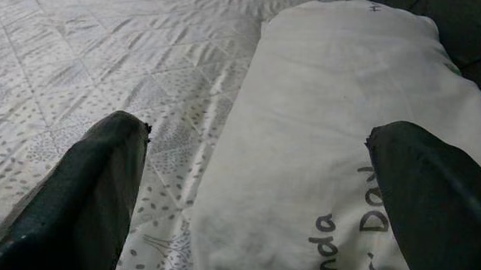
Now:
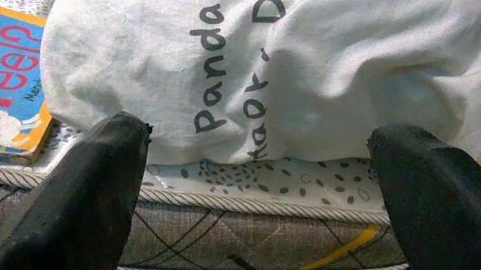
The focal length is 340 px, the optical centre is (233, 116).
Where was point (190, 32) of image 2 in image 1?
[309, 239]
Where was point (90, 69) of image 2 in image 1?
[229, 254]
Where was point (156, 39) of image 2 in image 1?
[281, 239]
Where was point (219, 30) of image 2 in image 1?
[332, 238]
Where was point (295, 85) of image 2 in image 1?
out of view
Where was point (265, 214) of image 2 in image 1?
out of view
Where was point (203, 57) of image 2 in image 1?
[319, 261]
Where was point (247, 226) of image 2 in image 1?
out of view
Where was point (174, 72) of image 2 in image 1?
[295, 269]
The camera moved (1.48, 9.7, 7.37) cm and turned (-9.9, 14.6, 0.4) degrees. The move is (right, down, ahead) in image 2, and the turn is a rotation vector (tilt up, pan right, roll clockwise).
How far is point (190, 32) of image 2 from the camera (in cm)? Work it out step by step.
Same point in image 1: (309, 239)
Lens distortion: small
Corrected for the turn = (309, 239) rotated by (9.9, -14.6, -0.4) degrees = (220, 173)
Shift in y = 173 - 32 = 141 px
Pixels from centre = 173 - 116 = 57 px
Depth = (focal length * move down - pixels from centre * move ahead) / shift = (340 * 9.7 - 57 * 7.37) / 141 = (3298 - 420.09) / 141 = 2877.91 / 141 = 20.4 cm
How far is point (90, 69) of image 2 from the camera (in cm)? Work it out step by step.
Same point in image 1: (229, 254)
Lens distortion: small
Corrected for the turn = (229, 254) rotated by (9.9, -14.6, -0.4) degrees = (143, 193)
Shift in y = 193 - 69 = 124 px
Pixels from centre = 193 - 116 = 77 px
Depth = (focal length * move down - pixels from centre * move ahead) / shift = (340 * 9.7 - 77 * 7.37) / 124 = (3298 - 567.49) / 124 = 2730.51 / 124 = 22.0 cm
